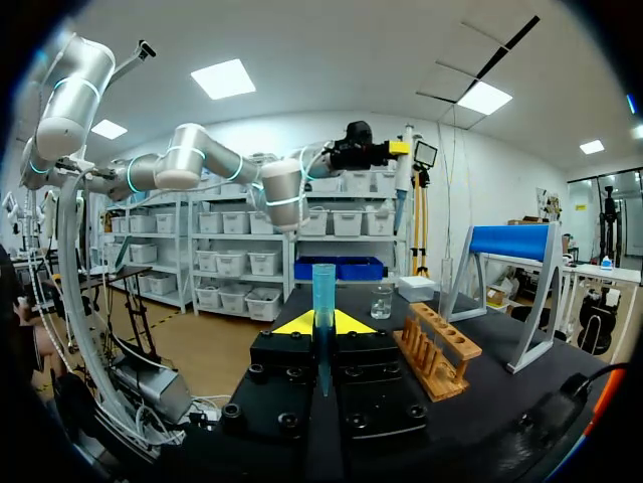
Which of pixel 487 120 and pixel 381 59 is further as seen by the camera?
pixel 487 120

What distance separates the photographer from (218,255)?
1951mm

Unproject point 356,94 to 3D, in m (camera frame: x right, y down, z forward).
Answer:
(0.365, -1.690, 2.130)

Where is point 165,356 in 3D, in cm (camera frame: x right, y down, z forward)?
(-130.2, 98.7, 112.8)

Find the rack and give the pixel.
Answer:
(437,347)

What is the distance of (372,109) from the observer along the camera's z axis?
2454 mm

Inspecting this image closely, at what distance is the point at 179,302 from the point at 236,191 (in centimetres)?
155.1

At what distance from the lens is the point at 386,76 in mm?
1742

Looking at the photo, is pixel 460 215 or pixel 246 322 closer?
pixel 246 322

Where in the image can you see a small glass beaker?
(381,299)

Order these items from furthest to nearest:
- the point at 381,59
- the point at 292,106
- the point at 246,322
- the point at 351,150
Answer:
1. the point at 292,106
2. the point at 246,322
3. the point at 381,59
4. the point at 351,150

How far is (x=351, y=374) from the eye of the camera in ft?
0.229

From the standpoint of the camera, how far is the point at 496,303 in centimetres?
161.6

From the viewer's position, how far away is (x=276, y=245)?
2493 millimetres

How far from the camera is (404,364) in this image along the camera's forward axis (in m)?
0.330

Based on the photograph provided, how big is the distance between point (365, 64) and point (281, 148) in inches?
58.34

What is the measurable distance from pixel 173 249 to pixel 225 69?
247.5 centimetres

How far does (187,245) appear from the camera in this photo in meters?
2.425

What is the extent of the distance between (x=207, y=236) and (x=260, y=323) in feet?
3.566
